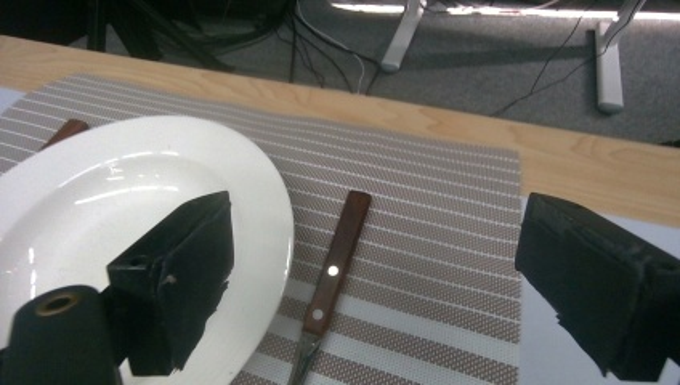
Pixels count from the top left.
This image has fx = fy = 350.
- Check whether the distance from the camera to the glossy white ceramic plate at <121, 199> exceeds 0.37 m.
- No
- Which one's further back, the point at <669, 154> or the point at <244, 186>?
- The point at <669, 154>, it's more distant.
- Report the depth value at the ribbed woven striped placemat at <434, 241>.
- That's 0.227 m.
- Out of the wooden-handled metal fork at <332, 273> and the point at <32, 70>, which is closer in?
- That's the wooden-handled metal fork at <332, 273>.
